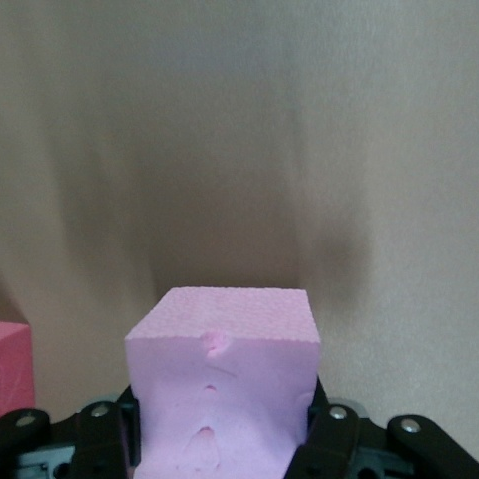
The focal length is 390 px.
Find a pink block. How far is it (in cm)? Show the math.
Position in the image: (223, 358)
Endpoints: (131, 383), (315, 383)
Size in pixels = 315 − 131 = 184 px
Physical size ≈ 5.6 cm
Depth = focal length × physical size / size in pixels = 390 × 5.6 / 184 = 11.9 cm
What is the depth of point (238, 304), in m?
0.14
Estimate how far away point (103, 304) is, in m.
0.20
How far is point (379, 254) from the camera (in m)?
0.17
